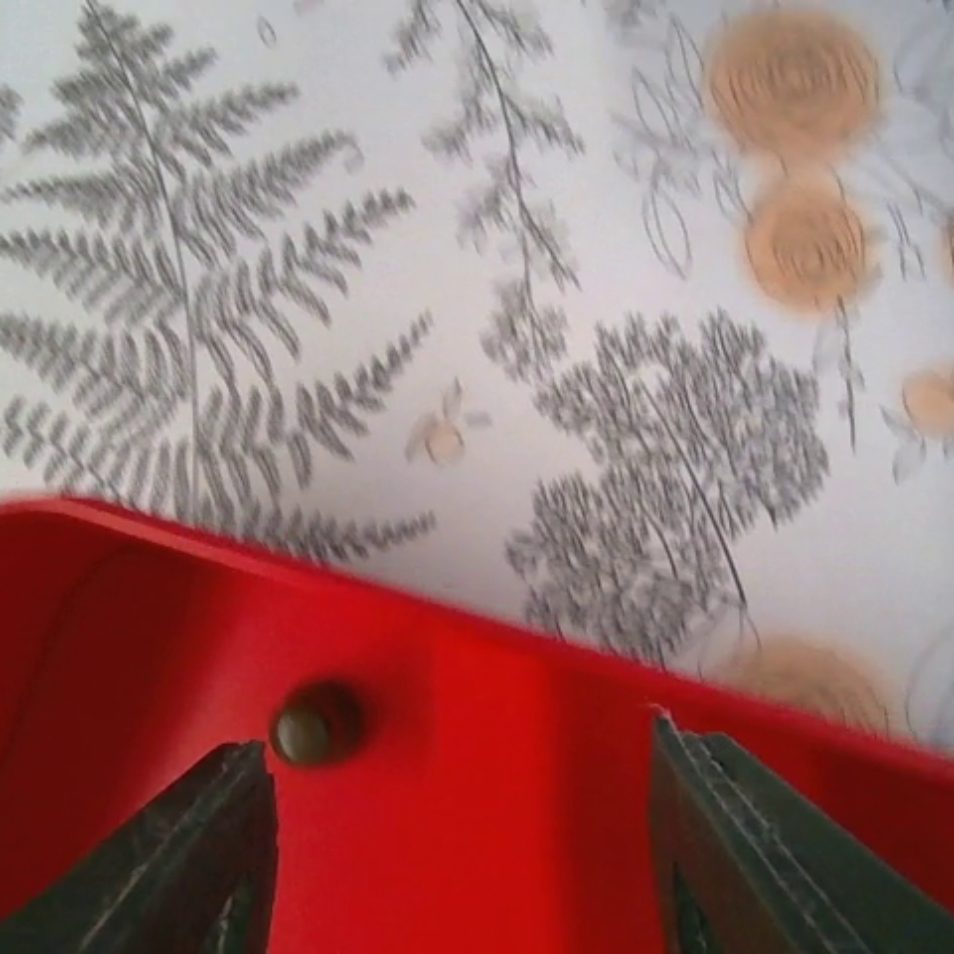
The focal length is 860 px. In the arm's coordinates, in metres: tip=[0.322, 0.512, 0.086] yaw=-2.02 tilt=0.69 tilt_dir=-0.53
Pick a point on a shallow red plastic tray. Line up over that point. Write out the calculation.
Shallow red plastic tray: pixel (92, 640)
Going straight down, the gripper lands at: (462, 751)
Offset right in the image ≈ -0.072 m
Offset up in the image ≈ 0.020 m
Image right, in the arm's axes = (cos(yaw), sin(yaw)) = (cos(-2.02), sin(-2.02)) = (-0.434, -0.901)
Image up, in the arm's axes = (-sin(yaw), cos(yaw)) = (0.901, -0.434)
Move = offset right · image right + offset up · image up = -0.072 · (-0.434, -0.901) + 0.020 · (0.901, -0.434) = (0.049, 0.056) m
Target = tip + move = (0.322, 0.512) + (0.049, 0.056) = (0.371, 0.568) m
Length of the move = √(0.049² + 0.056²) = 0.074 m
Lined up to begin with (within 0.02 m)? 0.074 ≥ 0.02, so no
